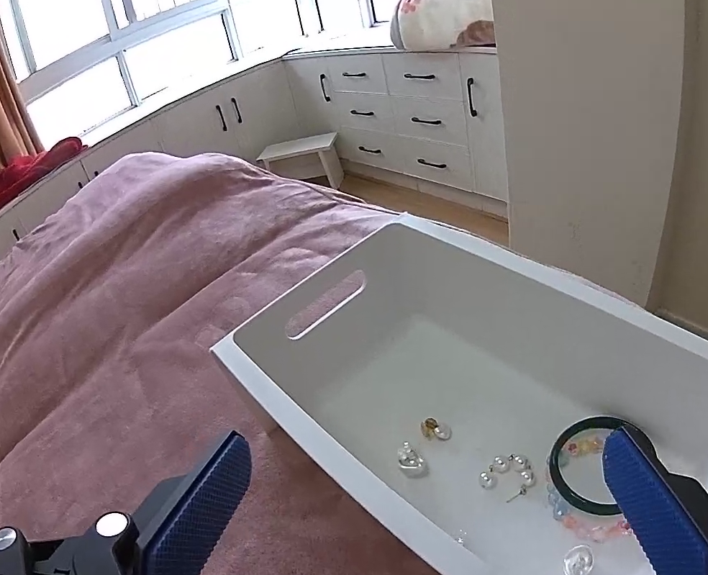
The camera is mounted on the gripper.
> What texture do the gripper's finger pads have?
A fine ridged, grid-like texture
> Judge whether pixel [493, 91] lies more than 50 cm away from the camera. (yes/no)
yes
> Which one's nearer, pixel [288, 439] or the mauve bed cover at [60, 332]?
Should be pixel [288, 439].
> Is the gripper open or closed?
The gripper is open.
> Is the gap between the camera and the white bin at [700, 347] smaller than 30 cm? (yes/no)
yes
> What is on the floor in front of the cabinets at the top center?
It is a small white stool.
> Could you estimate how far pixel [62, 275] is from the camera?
It's 61.8 cm away.
